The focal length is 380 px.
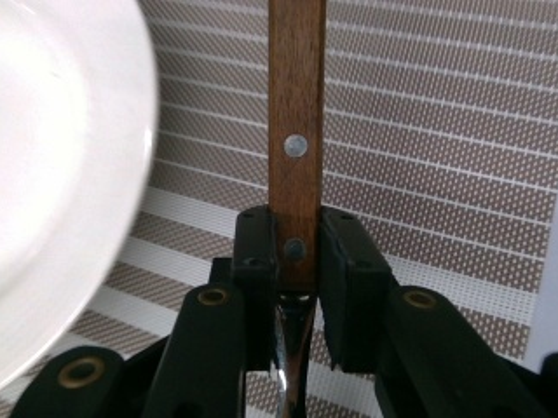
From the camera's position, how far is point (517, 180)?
5.54 inches

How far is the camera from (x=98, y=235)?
0.122m

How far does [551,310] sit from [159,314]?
140mm

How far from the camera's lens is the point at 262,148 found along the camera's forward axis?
155mm

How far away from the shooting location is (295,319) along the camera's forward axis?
0.088m

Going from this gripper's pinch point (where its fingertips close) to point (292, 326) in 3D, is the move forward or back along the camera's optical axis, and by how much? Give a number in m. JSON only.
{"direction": "back", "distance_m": 0.025}

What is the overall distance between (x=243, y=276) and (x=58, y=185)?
4.85 inches

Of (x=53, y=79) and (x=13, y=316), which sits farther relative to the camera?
(x=53, y=79)

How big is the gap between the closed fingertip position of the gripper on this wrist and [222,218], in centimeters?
4.6

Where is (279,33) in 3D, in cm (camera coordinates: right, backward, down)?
(0.0, -8.5, -3.9)

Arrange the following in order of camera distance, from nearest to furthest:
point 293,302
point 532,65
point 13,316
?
point 293,302, point 13,316, point 532,65

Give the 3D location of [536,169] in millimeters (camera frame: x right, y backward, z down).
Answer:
(92, -141, -14)

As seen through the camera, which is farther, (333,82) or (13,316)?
(333,82)

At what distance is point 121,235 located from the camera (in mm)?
117

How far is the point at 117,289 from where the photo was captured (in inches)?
5.95

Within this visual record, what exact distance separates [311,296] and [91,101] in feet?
0.362

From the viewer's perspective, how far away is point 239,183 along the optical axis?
154mm

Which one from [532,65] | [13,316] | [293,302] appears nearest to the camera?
[293,302]

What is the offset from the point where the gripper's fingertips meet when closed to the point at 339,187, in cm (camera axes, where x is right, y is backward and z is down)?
(2.1, -3.6, -1.7)

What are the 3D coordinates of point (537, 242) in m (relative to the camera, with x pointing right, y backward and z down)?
(0.089, -0.136, 0.012)

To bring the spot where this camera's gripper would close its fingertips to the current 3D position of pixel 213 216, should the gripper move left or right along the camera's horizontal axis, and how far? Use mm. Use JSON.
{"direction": "left", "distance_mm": 28}

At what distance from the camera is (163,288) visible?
0.489ft

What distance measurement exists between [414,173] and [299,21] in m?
0.082

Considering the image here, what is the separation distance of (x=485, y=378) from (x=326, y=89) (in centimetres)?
12.7

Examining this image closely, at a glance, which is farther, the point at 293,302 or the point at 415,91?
the point at 415,91

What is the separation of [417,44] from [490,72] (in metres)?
0.029

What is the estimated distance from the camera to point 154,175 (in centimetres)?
15.9
